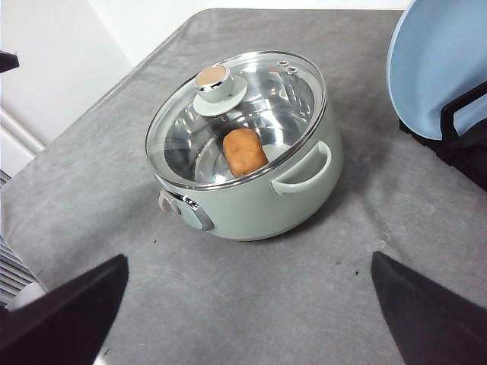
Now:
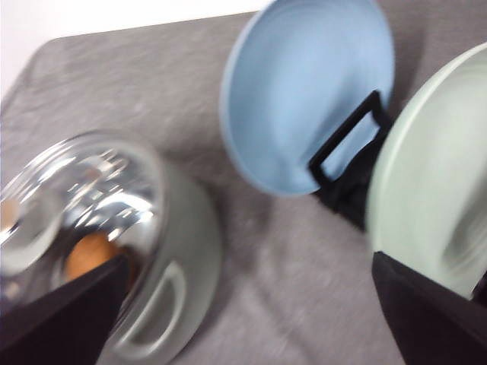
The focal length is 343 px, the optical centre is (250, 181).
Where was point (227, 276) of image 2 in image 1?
[337, 193]
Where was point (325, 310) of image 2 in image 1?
[425, 230]
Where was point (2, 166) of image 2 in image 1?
[151, 90]
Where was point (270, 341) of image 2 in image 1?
[369, 244]
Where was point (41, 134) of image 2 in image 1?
[188, 73]
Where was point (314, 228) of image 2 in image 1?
[426, 172]
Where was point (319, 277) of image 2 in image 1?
[424, 207]
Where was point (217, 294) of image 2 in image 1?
[326, 204]
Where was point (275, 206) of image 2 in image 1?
[392, 151]
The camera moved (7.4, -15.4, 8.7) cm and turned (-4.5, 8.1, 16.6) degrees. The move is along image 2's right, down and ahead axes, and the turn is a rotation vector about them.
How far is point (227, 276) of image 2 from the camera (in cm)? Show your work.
Same point in image 1: (337, 193)
Lens distortion: small
Corrected for the turn = (337, 193) rotated by (4.5, -8.1, -16.6) degrees = (284, 148)
Parallax in y = 148 − 276 = -128 px
Pixels from centre = 148 − 181 = -33 px
Depth = (focal length × move down − pixels from centre × move ahead) ÷ parallax = (343 × (-15.4) − (-33) × 8.7) ÷ (-128) = (-5282.2 − (-287.1)) ÷ (-128) = -4995.1 ÷ (-128) = 39.0 cm
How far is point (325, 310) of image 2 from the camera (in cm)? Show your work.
Same point in image 1: (425, 230)
Lens distortion: small
Corrected for the turn = (425, 230) rotated by (4.5, -8.1, -16.6) degrees = (370, 159)
Parallax in y = 159 − 310 = -151 px
Pixels from centre = 159 − 181 = -22 px
Depth = (focal length × move down − pixels from centre × move ahead) ÷ parallax = (343 × (-15.4) − (-22) × 8.7) ÷ (-151) = (-5282.2 − (-191.4)) ÷ (-151) = -5090.8 ÷ (-151) = 33.7 cm
